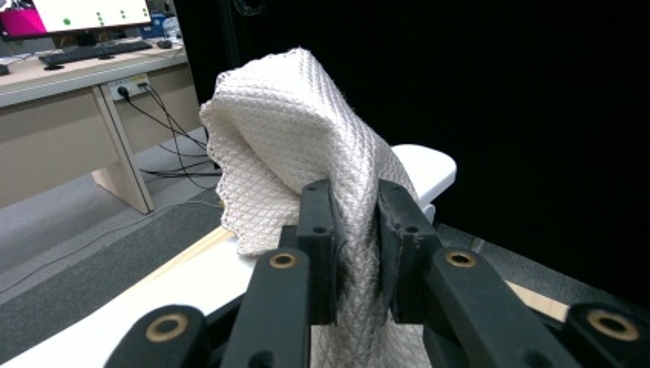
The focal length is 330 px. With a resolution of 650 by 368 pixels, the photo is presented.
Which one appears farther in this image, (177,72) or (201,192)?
(201,192)

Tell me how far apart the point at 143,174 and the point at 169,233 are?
632mm

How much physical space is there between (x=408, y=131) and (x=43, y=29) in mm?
1603

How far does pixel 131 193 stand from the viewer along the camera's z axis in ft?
5.51

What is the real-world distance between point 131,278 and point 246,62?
3.290ft

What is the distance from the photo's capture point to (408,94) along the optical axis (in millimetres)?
1099

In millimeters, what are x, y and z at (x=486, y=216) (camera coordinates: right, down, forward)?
(565, 113, 1155)

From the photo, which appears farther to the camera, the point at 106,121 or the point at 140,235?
the point at 140,235

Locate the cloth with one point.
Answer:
(307, 146)

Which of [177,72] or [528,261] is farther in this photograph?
[177,72]

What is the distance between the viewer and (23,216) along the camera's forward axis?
1.70 meters

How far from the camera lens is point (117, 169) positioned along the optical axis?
63.62 inches

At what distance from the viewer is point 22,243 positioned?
5.058 ft

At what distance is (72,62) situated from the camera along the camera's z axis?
1.37m

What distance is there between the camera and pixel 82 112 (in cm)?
131.9

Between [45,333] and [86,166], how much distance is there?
2.140 feet

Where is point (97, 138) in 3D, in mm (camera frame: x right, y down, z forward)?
(-968, -195, 1406)

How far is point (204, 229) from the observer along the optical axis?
1.58m
